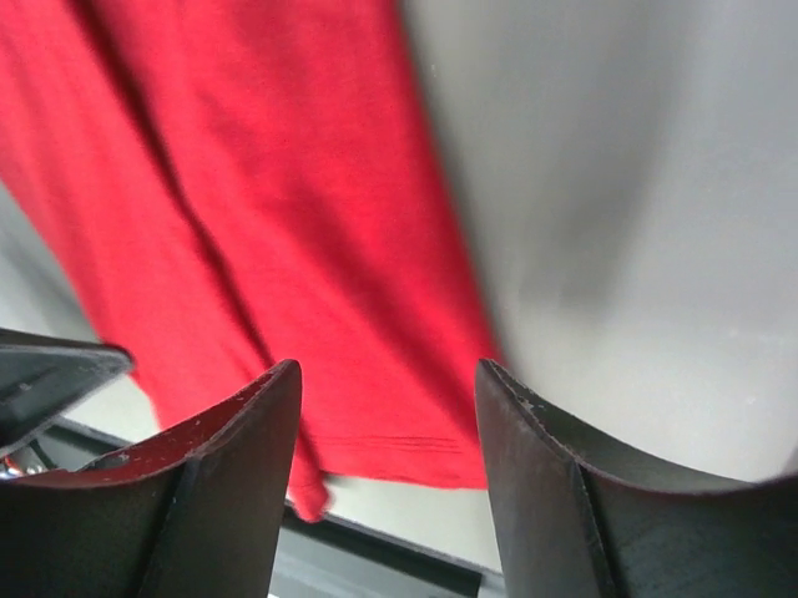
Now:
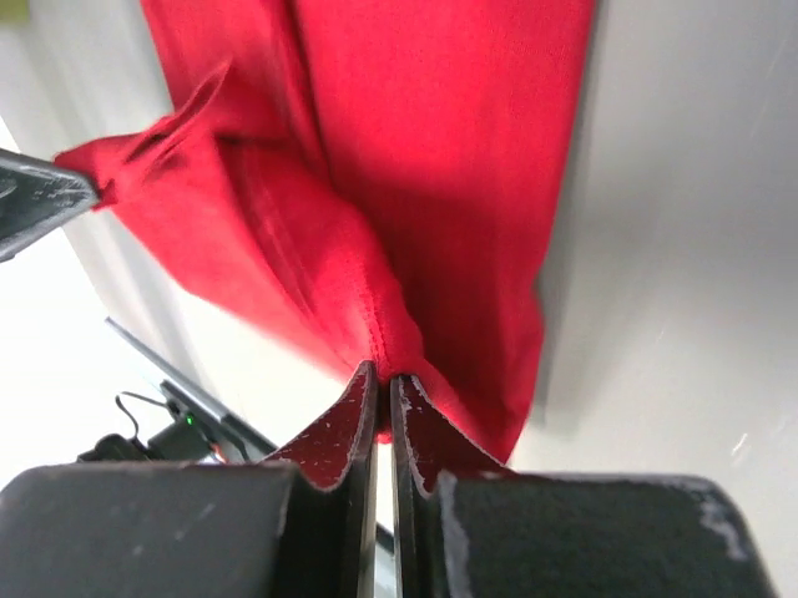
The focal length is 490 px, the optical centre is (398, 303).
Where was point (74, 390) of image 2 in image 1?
out of view
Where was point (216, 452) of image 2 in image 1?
[8, 467]
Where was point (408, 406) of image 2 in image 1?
on the gripper
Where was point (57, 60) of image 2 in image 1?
out of view
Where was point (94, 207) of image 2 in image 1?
moved
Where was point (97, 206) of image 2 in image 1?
moved
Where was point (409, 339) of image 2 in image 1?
moved
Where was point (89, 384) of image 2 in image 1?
out of view
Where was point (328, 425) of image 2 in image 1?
on the gripper
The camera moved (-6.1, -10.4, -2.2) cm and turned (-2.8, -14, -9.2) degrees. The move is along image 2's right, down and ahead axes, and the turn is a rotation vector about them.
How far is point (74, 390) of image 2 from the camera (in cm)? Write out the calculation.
Match in image 1: out of view, so can't triangulate
Depth by eye ≈ 80.5 cm
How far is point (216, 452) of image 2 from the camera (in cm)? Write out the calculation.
Match in image 1: (8, 467)
Lens distortion: small
Corrected for the turn = (8, 467) rotated by (2.8, 14, 9.2) degrees = (162, 374)
Disparity in y = 374 − 452 = -78 px
Pixels from centre = 374 − 303 = 71 px
Depth = (focal length × move down − pixels from centre × move ahead) / disparity = (490 × (-10.4) − 71 × (-2.2)) / (-78) = (-5096 − (-156.2)) / (-78) = -4939.8 / (-78) = 63.3 cm
